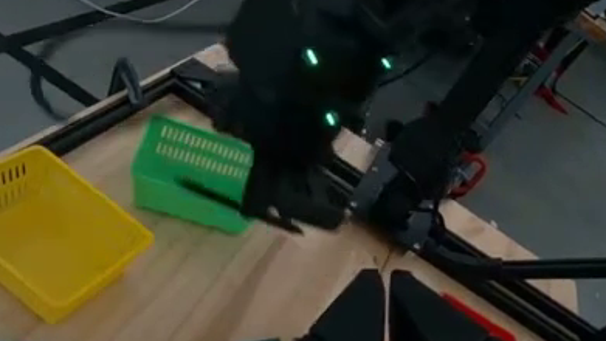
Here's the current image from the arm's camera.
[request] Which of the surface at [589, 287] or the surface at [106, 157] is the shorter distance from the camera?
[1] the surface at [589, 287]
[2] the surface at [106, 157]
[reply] [2] the surface at [106, 157]
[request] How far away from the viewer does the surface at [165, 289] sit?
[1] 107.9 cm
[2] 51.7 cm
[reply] [2] 51.7 cm
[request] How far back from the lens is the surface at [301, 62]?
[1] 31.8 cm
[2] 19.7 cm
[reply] [1] 31.8 cm
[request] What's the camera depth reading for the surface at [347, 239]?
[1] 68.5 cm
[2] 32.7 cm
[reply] [1] 68.5 cm
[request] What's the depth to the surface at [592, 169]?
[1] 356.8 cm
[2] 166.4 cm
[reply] [1] 356.8 cm
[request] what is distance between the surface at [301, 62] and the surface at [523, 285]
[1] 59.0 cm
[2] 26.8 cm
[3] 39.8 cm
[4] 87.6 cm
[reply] [1] 59.0 cm
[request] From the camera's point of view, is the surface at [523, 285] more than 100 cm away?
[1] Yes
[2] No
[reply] [2] No
